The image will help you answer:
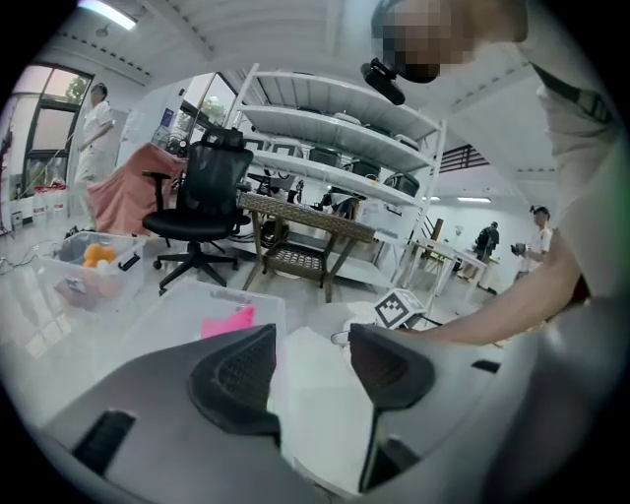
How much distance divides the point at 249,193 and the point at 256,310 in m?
0.503

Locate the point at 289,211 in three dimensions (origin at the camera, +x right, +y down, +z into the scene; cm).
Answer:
(-10.1, -17.2, 60.9)

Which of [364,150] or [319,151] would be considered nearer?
[319,151]

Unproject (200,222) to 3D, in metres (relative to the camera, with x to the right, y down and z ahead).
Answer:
(-0.656, -0.167, 0.731)

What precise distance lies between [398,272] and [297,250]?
3.421 ft

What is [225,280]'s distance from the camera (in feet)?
3.497

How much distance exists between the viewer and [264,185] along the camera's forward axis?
194.5cm

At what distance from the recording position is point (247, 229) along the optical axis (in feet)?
4.558

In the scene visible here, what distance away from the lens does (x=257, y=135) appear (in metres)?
1.237

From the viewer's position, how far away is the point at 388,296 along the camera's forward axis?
26.9 cm

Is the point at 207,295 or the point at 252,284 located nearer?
the point at 207,295

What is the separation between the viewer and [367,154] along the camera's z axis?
1.489 meters

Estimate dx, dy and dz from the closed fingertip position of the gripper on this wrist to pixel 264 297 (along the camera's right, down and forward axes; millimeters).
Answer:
(-209, 133, 462)

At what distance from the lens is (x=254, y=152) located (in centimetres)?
110.4

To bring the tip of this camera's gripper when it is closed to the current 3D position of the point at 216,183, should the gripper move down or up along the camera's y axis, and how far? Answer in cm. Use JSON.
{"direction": "up", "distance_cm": 58.9}

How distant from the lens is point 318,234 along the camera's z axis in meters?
2.052

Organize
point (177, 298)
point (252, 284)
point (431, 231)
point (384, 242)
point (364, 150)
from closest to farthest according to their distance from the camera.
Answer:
point (177, 298) < point (252, 284) < point (364, 150) < point (384, 242) < point (431, 231)

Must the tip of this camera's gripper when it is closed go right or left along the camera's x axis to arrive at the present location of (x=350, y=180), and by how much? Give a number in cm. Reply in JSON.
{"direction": "right", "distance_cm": 32.5}

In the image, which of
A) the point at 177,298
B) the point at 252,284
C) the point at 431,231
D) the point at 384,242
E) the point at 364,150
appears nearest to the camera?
the point at 177,298

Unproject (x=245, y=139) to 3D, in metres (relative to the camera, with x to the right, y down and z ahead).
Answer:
(-0.701, -1.159, 1.234)

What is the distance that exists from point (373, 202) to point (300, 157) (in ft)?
2.868

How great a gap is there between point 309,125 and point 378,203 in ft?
3.359

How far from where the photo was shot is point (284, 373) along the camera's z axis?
1.181ft

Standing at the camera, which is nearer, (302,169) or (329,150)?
(329,150)

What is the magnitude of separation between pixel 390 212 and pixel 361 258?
2.814ft

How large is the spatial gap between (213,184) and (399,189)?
159.5cm

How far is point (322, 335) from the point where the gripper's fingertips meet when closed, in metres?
0.558
